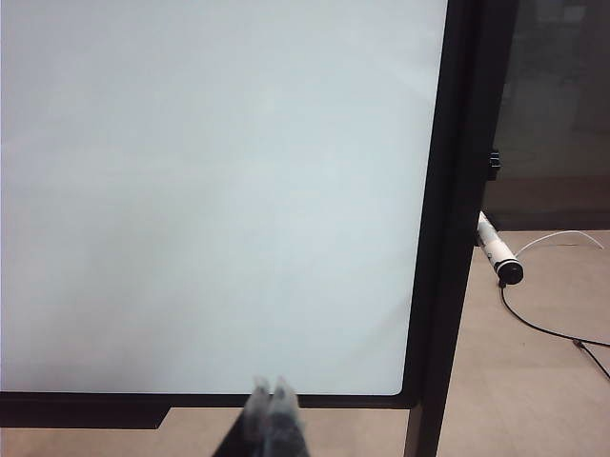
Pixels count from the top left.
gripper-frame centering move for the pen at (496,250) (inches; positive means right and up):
(5.2, -3.4)
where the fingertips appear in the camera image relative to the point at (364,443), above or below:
above
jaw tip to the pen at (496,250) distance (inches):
9.5
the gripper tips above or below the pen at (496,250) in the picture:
below
